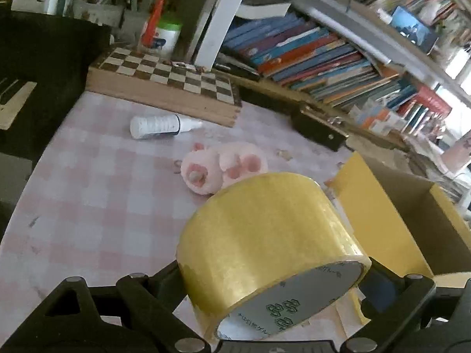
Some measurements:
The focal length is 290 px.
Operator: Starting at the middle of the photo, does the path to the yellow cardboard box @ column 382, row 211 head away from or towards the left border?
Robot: away from
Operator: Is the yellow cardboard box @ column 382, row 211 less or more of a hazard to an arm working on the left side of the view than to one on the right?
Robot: less
